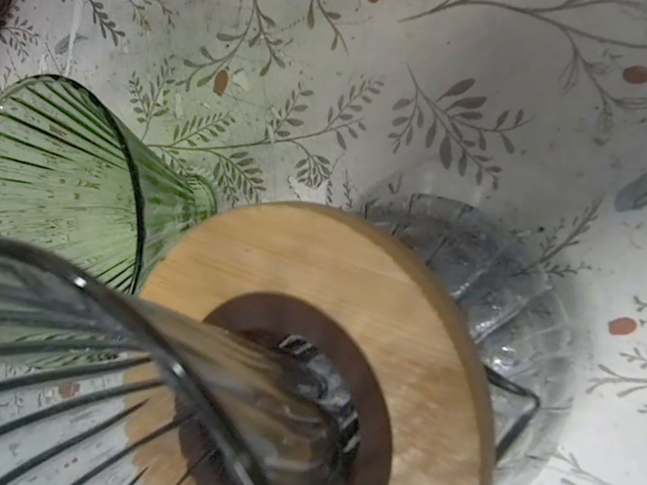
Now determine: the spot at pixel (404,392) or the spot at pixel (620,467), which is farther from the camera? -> The spot at pixel (620,467) is more distant.
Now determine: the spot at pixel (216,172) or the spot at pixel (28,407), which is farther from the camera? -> The spot at pixel (216,172) is more distant.
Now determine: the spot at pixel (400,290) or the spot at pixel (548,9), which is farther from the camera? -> The spot at pixel (548,9) is more distant.
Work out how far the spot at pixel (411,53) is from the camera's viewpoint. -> 234 millimeters from the camera.
